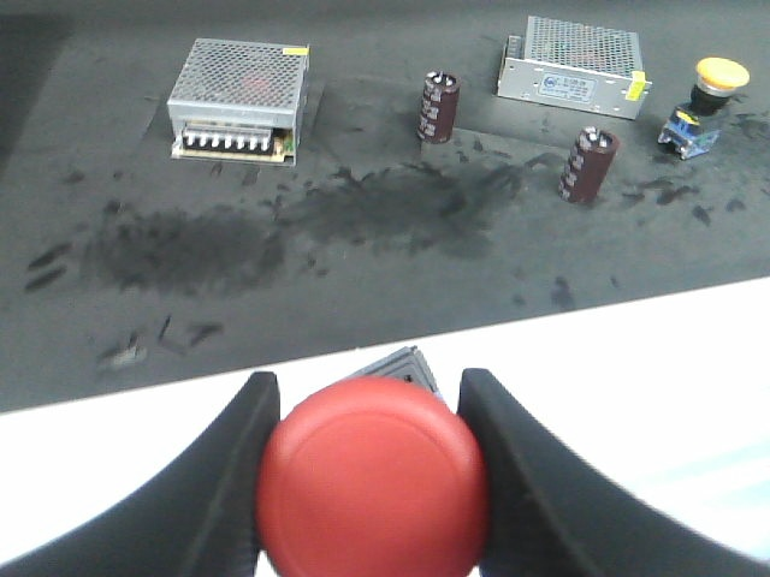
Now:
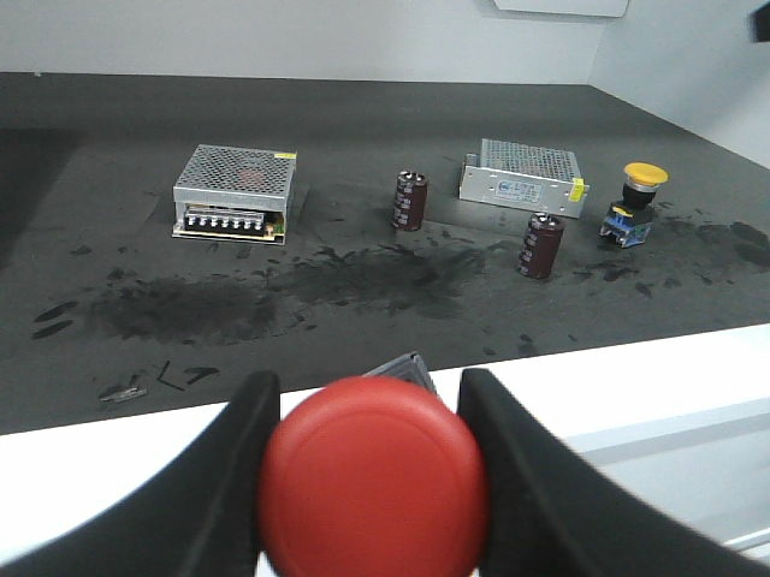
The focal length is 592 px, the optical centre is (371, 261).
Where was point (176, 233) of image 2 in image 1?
[175, 154]
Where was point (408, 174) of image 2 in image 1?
[437, 77]
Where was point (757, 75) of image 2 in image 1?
out of view
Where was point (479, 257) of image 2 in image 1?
[515, 177]
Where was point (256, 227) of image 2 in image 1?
[263, 148]
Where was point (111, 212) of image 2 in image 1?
[105, 125]
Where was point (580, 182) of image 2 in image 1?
[641, 77]
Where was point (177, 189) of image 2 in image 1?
[172, 104]
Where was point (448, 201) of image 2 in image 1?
[484, 99]
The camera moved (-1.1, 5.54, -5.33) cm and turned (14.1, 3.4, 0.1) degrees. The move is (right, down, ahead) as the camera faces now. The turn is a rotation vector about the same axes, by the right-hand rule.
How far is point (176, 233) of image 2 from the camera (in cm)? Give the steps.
Match in image 1: (175, 154)
Lens distortion: small
Corrected for the turn = (175, 154) rotated by (-14.1, -3.4, -0.1) degrees = (138, 301)
Disparity in y = 301 - 233 = 68 px
Pixels from centre = 301 - 261 = 40 px
Depth = (focal length × move down - pixels from centre × move ahead) / disparity = (592 × 5.54 - 40 × (-5.33)) / 68 = (3279.68 - (-213.2)) / 68 = 3492.88 / 68 = 51.4 cm
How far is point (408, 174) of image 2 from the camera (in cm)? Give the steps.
Match in image 1: (437, 77)
Lens distortion: small
Corrected for the turn = (437, 77) rotated by (-14.1, -3.4, -0.1) degrees = (399, 229)
Disparity in y = 229 - 174 = 55 px
Pixels from centre = 229 - 261 = -32 px
Depth = (focal length × move down - pixels from centre × move ahead) / disparity = (592 × 5.54 - (-32) × (-5.33)) / 55 = (3279.68 - 170.56) / 55 = 3109.12 / 55 = 56.5 cm
